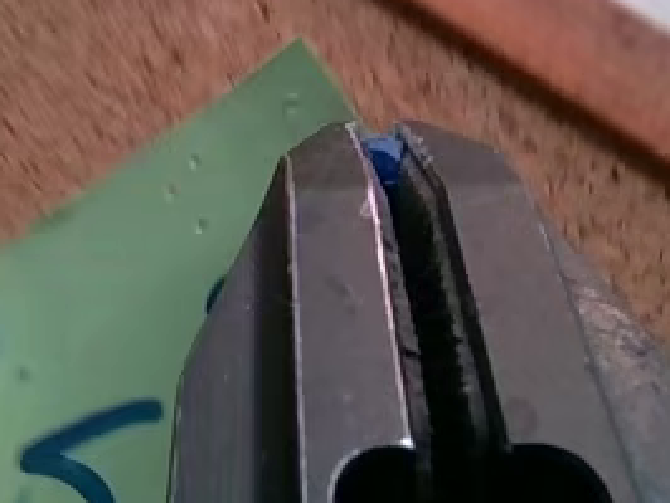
1. If you measured from the camera, how much farther would the blue pushpin seen at <386, 159> be than the spot at <366, 403> (m)? Answer in JSON.
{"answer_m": 0.027}
2. Tell me how far into the scene the spot at <565, 320> sits, measured from the camera. Use m. Answer in JSON.
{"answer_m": 0.069}
3. The blue pushpin seen at <386, 159> to the spot at <185, 96>, how far (m)? Answer in JSON.
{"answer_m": 0.049}
4. Less than 0.09 m between the lens and the spot at <185, 96>? Answer in JSON.
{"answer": false}
5. Is it the spot at <253, 250> or the spot at <593, 240> that's farther from the camera? Answer in JSON.
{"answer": "spot at <593, 240>"}
6. Need depth of the spot at <545, 41> from the camera. Use m. Answer in JSON.
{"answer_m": 0.133}
7. Check whether the distance from the camera to the spot at <137, 501> is below 0.19 m. Answer in JSON.
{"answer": true}
